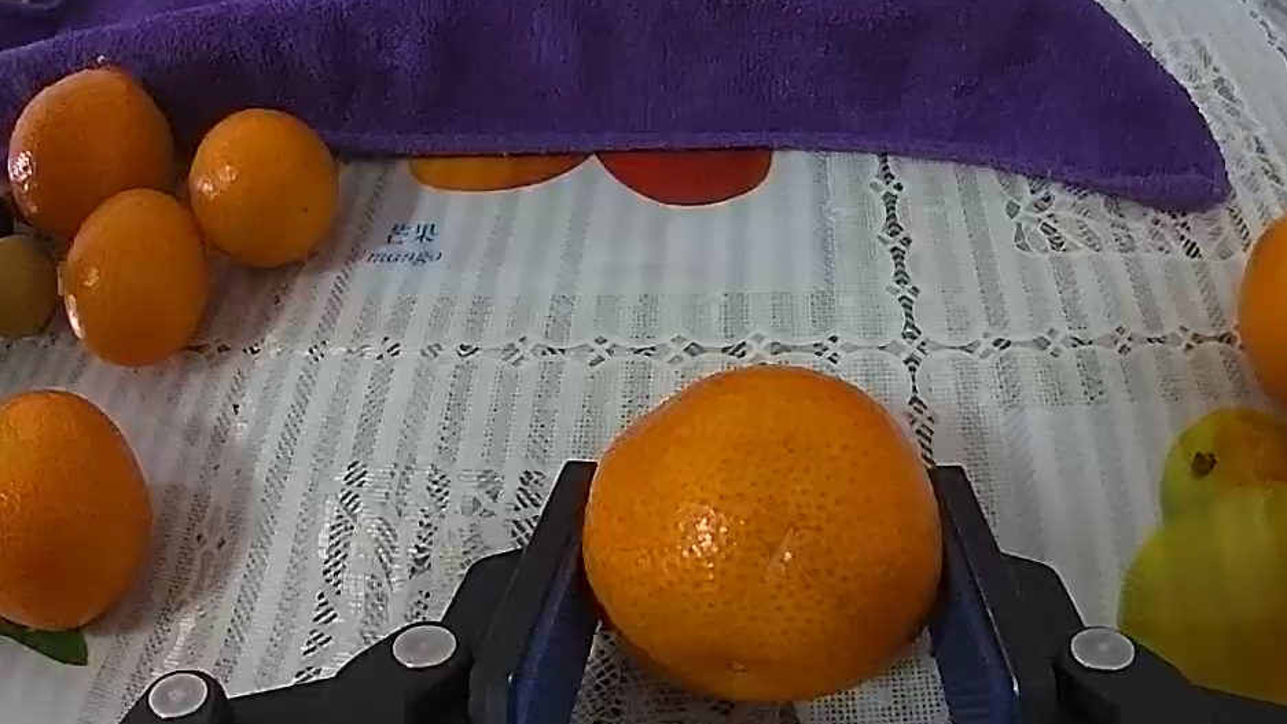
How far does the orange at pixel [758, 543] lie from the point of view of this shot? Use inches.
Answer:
approximately 3.4 in
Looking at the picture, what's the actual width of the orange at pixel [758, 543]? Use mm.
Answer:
approximately 41 mm
